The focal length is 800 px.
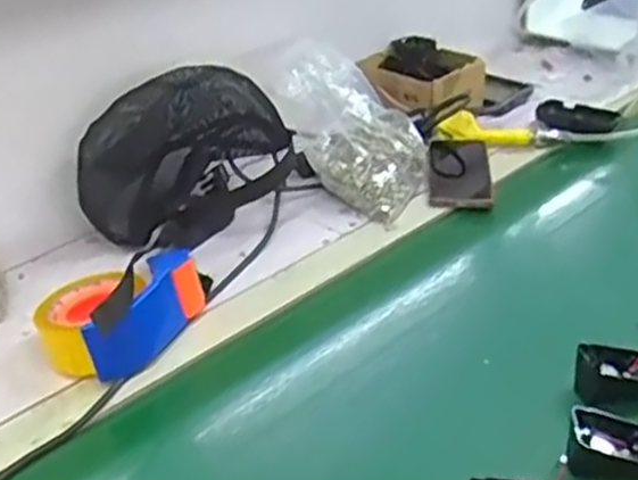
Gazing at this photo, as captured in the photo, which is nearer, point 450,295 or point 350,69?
point 450,295

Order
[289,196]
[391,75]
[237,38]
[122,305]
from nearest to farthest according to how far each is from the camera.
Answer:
[122,305]
[289,196]
[391,75]
[237,38]

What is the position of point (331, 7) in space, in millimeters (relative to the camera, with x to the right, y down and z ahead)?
(27, -512, 1784)

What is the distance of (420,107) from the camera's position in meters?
1.13

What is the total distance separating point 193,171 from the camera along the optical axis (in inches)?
40.50

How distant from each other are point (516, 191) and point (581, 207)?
21.5cm

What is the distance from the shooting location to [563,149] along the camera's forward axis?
1107 millimetres

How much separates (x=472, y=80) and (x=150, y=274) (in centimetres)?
61.5

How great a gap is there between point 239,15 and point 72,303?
1294 millimetres

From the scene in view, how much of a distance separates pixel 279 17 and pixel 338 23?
0.476 ft

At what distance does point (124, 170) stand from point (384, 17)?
968 mm

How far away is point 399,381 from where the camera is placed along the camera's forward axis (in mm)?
786

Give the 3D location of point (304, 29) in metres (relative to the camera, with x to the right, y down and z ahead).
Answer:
(-0.034, -0.481, 1.842)

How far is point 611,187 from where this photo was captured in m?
1.20

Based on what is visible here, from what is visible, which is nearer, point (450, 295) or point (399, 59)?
point (450, 295)

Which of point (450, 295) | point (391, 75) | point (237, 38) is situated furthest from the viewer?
point (237, 38)

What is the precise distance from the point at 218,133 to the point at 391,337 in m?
0.36

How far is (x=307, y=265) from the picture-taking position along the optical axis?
886 millimetres

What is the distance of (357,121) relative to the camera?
0.99 m

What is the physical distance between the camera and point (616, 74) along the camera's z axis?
133.6 cm

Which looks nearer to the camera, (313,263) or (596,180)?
(313,263)

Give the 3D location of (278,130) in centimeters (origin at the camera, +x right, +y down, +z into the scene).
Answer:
(-4.8, -13.0, 95.3)

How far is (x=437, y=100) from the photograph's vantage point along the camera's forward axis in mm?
1130
